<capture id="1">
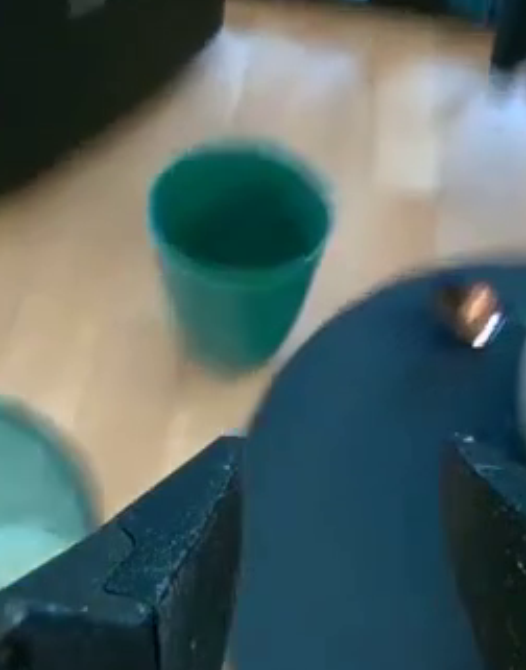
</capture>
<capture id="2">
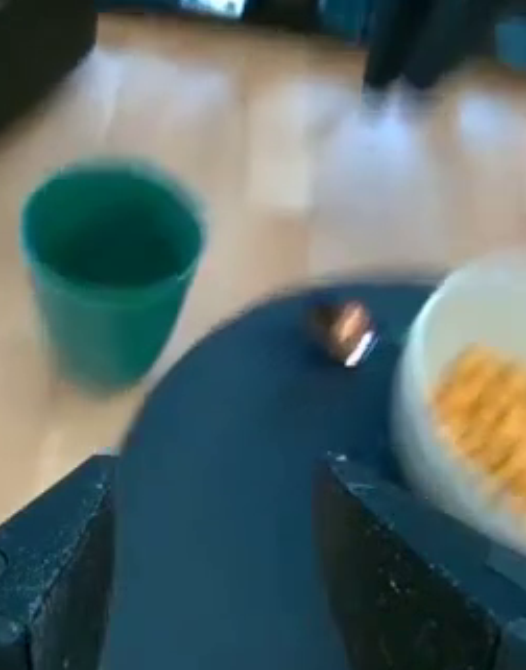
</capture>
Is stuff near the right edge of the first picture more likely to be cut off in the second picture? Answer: no
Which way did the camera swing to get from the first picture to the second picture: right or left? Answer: right
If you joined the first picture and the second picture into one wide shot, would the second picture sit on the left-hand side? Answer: no
